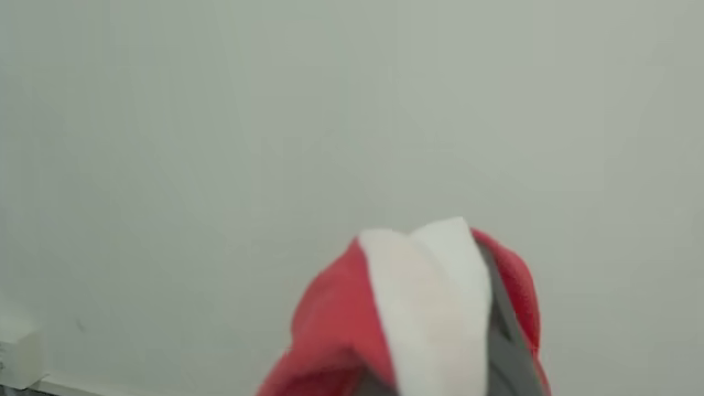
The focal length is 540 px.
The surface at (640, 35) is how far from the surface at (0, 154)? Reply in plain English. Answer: Straight line: 90.0 cm.
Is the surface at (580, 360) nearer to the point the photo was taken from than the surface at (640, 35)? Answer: no
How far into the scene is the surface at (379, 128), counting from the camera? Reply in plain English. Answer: Depth: 63.7 cm.
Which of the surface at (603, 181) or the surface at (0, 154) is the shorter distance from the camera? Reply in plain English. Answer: The nearer one is the surface at (603, 181).
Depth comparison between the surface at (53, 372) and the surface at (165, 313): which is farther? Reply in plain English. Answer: The surface at (53, 372) sits farther back.
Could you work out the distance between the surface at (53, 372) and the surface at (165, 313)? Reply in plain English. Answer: I'd say 29.0 cm.
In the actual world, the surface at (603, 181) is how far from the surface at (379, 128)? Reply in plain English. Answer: That's roughly 26.1 cm.
